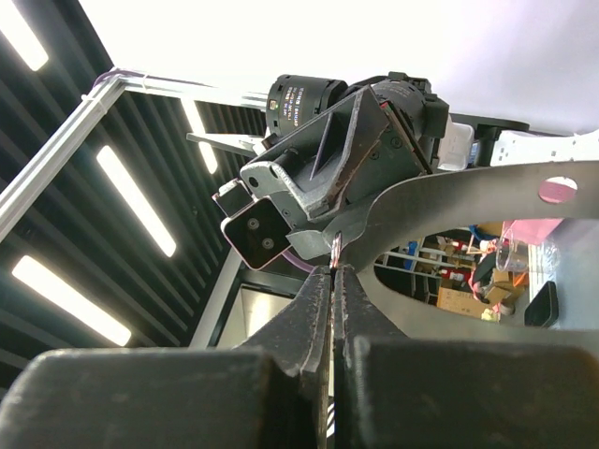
**Question:** Now determine: point x=300, y=247 or point x=97, y=262, which is farther from the camera? Tell me briefly.
**Answer:** point x=97, y=262

**Question:** Camera-to-point x=111, y=166 range (meters)? Tell me briefly.
**Answer:** 2.52 metres from the camera.

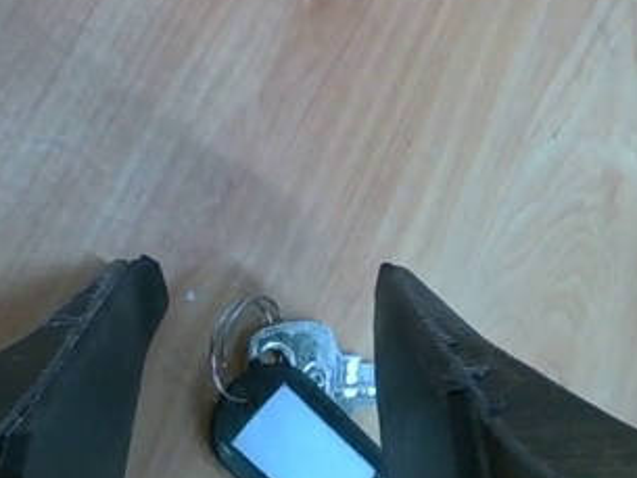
**Question:** Now determine: point x=631, y=1 or point x=15, y=261, which is farther from the camera? Tell me briefly.
**Answer:** point x=631, y=1

**Question:** Camera-to-point x=544, y=197 range (meters)? Tell me briefly.
**Answer:** 0.21 metres from the camera.

